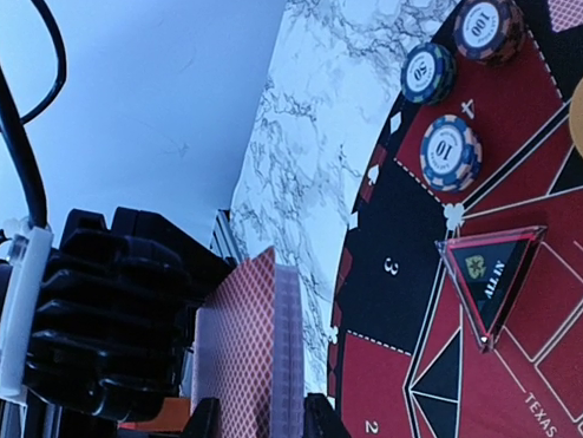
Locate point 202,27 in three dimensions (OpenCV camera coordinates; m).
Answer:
(-0.122, -0.268, 0.519)

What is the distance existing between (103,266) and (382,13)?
0.31m

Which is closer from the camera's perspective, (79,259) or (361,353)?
(79,259)

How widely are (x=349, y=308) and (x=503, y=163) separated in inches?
6.55

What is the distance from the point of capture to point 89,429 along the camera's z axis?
119 millimetres

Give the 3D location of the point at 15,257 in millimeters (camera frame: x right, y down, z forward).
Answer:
(-58, 9, 72)

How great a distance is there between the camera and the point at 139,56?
51.6 cm

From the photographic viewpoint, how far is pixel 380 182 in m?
0.29

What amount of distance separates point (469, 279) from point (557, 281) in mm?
51

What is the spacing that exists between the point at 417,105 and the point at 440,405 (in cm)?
18.9

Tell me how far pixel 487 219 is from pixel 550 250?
0.04 metres

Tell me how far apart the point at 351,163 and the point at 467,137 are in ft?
0.46

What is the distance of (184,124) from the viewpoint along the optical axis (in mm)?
601

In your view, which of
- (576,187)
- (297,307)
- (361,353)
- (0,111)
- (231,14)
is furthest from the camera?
(231,14)

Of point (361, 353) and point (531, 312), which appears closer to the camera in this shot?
point (531, 312)

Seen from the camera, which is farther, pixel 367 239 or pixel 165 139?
pixel 165 139

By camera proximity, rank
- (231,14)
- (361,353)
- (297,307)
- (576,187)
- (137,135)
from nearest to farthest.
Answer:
(297,307)
(576,187)
(361,353)
(231,14)
(137,135)

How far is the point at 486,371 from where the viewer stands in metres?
0.19

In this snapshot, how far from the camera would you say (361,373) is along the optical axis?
0.28 metres

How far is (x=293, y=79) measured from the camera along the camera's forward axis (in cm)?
45.8

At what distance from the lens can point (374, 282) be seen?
0.29 metres

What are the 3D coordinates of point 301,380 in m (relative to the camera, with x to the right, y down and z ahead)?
(0.003, 0.047, 0.113)

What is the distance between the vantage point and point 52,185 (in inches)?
23.37
